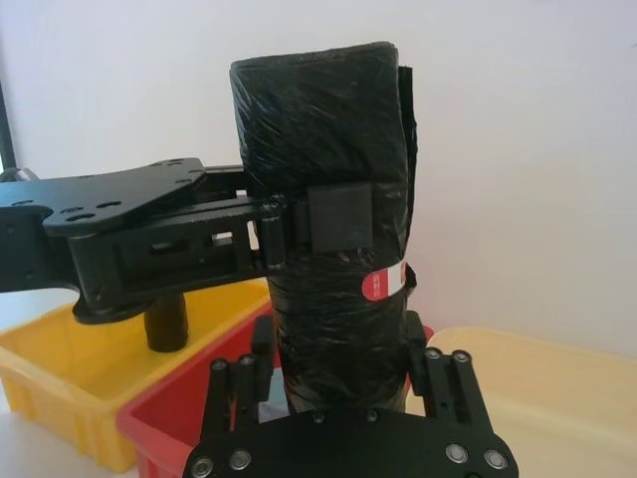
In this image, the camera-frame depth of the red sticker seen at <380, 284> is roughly 4.8 inches.
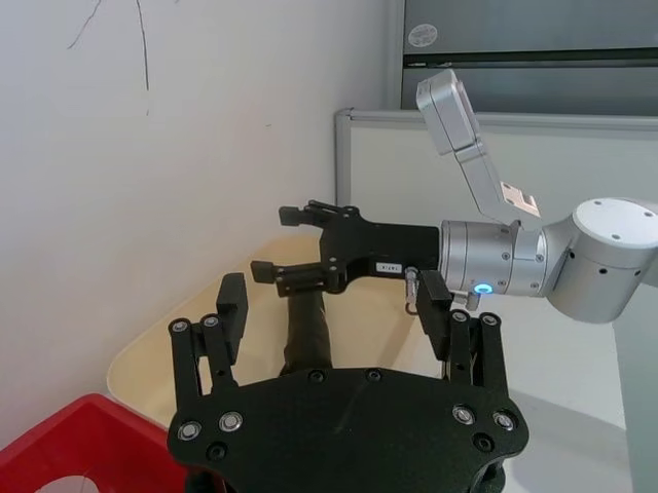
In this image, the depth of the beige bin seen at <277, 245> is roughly 24.1 inches.
